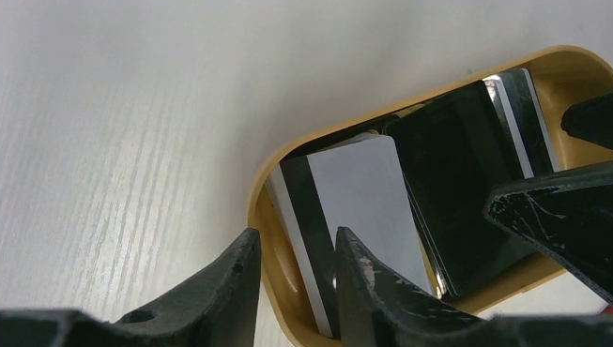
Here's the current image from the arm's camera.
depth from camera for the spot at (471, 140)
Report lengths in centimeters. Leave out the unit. 17.9
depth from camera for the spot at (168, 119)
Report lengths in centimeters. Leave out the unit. 19.0
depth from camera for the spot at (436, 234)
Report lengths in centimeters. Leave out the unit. 17.5
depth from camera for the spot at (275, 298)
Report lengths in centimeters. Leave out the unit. 16.2
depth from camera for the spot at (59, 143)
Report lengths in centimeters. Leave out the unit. 18.0
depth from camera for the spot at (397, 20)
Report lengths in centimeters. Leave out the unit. 21.2
